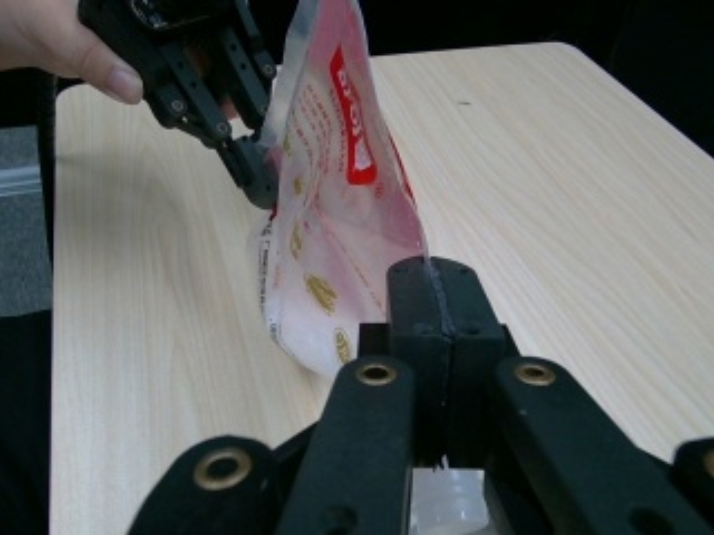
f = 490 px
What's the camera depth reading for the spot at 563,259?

The camera depth at the spot at 563,259 is 14.6 inches.

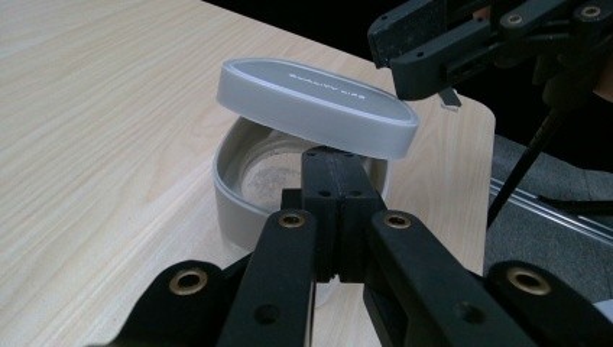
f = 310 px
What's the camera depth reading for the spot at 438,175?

The camera depth at the spot at 438,175 is 11.4 inches.

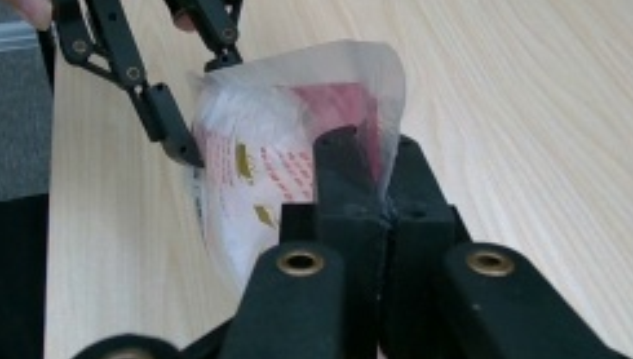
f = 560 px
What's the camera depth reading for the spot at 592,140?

The camera depth at the spot at 592,140 is 15.1 inches.

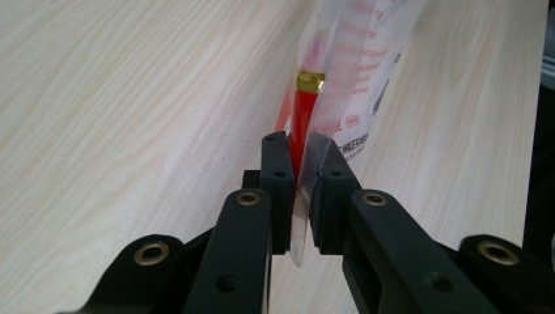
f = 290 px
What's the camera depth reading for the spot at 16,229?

The camera depth at the spot at 16,229 is 7.0 inches.

